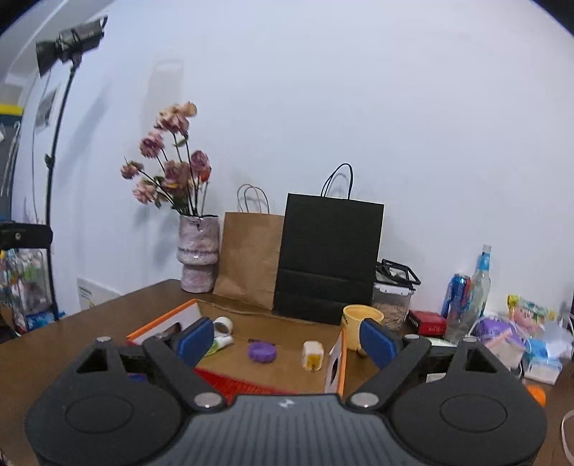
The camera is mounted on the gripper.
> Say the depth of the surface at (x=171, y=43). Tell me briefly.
The camera is 81.3 centimetres from the surface at (x=171, y=43).
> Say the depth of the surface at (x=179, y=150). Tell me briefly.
The camera is 84.7 centimetres from the surface at (x=179, y=150).
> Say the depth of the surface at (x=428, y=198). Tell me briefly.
The camera is 68.1 centimetres from the surface at (x=428, y=198).
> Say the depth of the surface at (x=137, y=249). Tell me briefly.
The camera is 99.0 centimetres from the surface at (x=137, y=249).
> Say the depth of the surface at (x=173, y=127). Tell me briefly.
The camera is 52.6 centimetres from the surface at (x=173, y=127).
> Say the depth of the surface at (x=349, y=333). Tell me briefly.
The camera is 55.3 centimetres from the surface at (x=349, y=333).
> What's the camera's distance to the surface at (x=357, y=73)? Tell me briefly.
Approximately 67.0 centimetres.
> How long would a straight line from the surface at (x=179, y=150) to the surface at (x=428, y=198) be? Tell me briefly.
Somewhere around 84.0 centimetres.
